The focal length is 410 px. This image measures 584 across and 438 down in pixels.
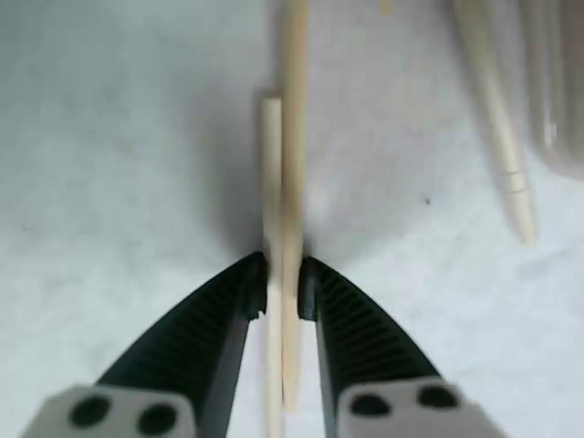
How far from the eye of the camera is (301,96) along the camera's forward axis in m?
0.110

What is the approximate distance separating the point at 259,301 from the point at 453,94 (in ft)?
0.262

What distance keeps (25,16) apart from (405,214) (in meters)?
0.114

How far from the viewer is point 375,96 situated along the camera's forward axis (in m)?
0.110

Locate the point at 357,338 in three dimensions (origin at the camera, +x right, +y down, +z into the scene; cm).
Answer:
(1.4, 2.8, 9.8)

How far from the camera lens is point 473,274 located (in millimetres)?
133

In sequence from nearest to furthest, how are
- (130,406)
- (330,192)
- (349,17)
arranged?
(130,406) < (349,17) < (330,192)

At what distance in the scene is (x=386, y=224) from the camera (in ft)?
0.415

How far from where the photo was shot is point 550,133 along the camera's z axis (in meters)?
0.113

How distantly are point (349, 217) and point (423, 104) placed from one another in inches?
1.51

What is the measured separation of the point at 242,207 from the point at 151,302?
48mm

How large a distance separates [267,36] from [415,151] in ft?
0.166

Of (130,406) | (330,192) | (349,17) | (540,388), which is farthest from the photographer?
(540,388)

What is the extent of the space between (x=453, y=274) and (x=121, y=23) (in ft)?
0.391

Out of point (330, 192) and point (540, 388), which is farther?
point (540, 388)

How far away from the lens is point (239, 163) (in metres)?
0.119

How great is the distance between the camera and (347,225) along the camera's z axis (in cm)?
12.7

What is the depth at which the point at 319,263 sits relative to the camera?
12.8cm

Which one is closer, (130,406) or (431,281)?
(130,406)

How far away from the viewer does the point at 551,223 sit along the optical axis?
0.125 m

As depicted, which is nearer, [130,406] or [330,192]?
[130,406]

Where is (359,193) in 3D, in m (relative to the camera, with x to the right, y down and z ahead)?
(0.018, -0.008, 0.122)

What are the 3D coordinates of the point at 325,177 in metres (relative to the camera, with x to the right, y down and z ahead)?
(0.007, -0.012, 0.120)
